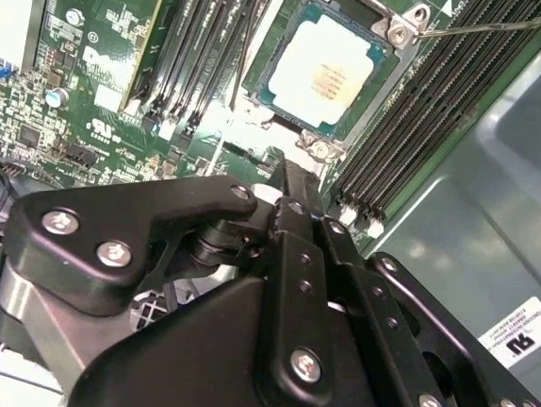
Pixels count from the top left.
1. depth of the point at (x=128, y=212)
I'd estimate 8.1cm.
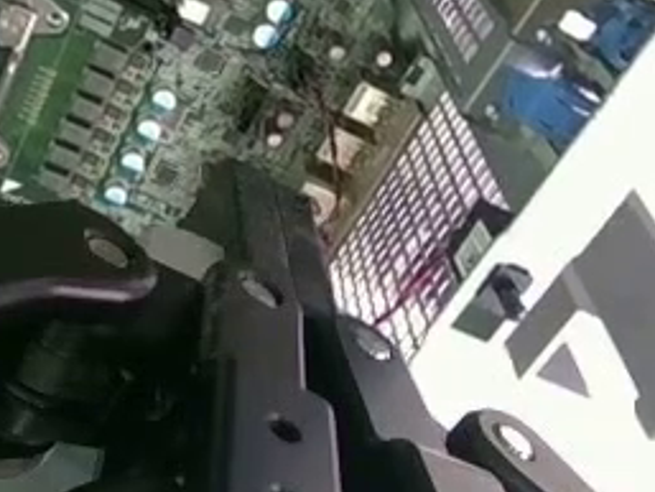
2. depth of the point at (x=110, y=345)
I'd estimate 10.6cm.
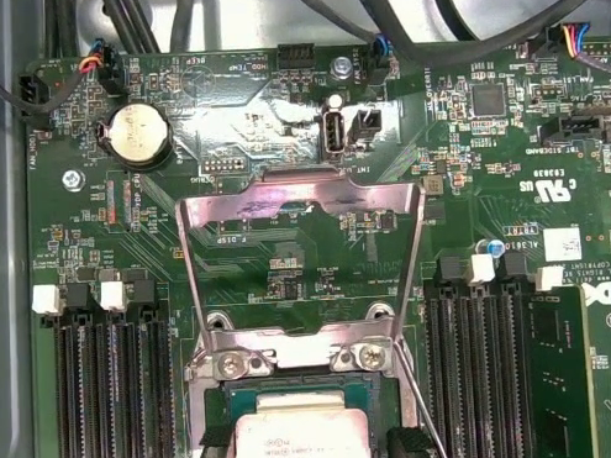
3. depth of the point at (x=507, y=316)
I'd estimate 16.7cm.
